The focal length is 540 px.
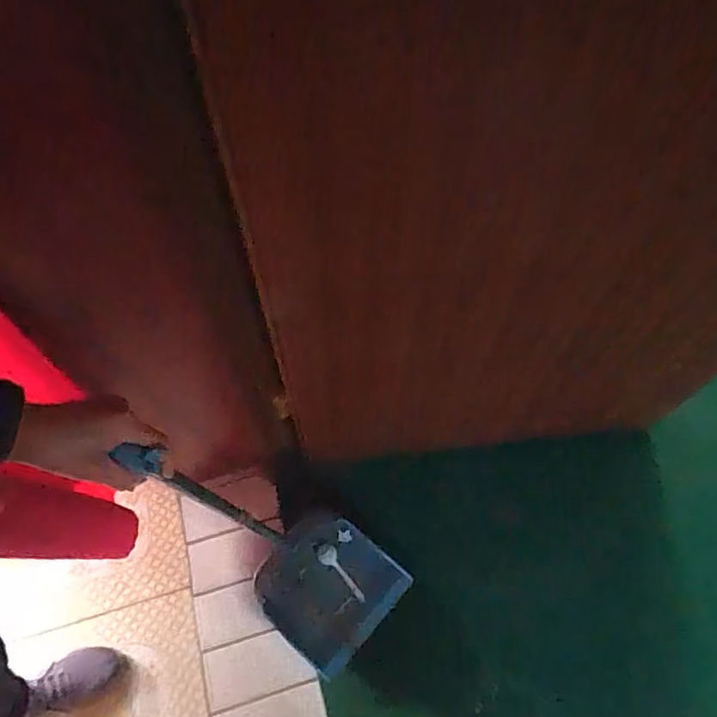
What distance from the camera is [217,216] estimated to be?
1.856ft

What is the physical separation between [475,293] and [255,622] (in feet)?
2.48

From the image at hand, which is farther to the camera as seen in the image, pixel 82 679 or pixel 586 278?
pixel 82 679

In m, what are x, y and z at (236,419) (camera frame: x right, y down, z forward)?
(-0.240, 0.121, 1.073)

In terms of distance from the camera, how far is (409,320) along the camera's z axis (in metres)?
0.75

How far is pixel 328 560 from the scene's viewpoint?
3.420ft

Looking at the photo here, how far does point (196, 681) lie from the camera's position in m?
0.99

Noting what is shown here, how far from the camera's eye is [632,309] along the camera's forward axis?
781 mm

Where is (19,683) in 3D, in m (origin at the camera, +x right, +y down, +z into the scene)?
(-0.571, 0.548, 0.917)

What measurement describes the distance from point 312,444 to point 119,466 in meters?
0.59

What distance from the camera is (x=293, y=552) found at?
3.484ft

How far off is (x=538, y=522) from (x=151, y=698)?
2.700 ft

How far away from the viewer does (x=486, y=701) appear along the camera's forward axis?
3.213ft

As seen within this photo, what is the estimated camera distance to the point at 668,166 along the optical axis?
1.836 feet

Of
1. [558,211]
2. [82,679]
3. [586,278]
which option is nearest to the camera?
[558,211]

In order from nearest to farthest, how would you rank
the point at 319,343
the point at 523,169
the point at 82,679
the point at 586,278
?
the point at 523,169 < the point at 586,278 < the point at 319,343 < the point at 82,679

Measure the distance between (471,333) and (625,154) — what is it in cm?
32.6

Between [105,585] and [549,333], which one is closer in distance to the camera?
[549,333]

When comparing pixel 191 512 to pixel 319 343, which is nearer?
pixel 319 343

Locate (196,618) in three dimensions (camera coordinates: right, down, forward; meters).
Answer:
(-0.312, 0.501, 1.048)

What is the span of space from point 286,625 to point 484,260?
778 mm

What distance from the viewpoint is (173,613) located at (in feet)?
3.44

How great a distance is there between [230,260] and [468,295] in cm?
30.7
